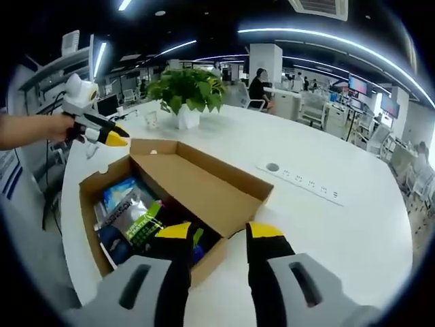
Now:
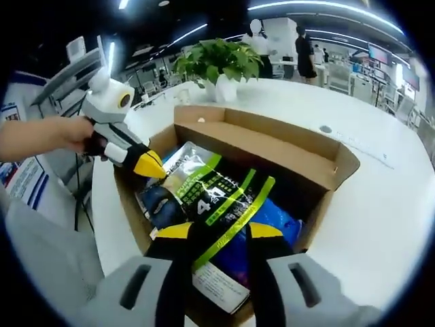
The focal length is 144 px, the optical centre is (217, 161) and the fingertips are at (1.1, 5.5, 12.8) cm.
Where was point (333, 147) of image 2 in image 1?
[264, 190]
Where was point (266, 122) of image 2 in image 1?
[209, 160]
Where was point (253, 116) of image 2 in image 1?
[199, 153]
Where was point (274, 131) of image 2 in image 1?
[214, 170]
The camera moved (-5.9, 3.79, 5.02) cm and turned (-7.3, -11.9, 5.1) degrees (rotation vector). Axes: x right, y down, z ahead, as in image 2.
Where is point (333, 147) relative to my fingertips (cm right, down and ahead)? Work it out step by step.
In image 1: (264, 190)
Lens distortion: too large to triangulate
Depth ≈ 19.9 cm
Right of the camera ≈ 21.1 cm
Down from the camera ≈ -2.5 cm
Offset = (right, down, depth) − fingertips = (21.1, -2.5, 19.9) − (1.1, 5.5, 12.8) = (20.0, -8.0, 7.1) cm
Would the fingertips close on that exact spot? no
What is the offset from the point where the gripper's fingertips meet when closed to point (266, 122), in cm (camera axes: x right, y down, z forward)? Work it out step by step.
In image 1: (209, 160)
Lens distortion: too large to triangulate
Depth ≈ 29.2 cm
Right of the camera ≈ 10.6 cm
Down from the camera ≈ -8.5 cm
Offset = (right, down, depth) − fingertips = (10.6, -8.5, 29.2) − (1.1, 5.5, 12.8) = (9.5, -14.0, 16.4) cm
Would the fingertips close on that exact spot? no
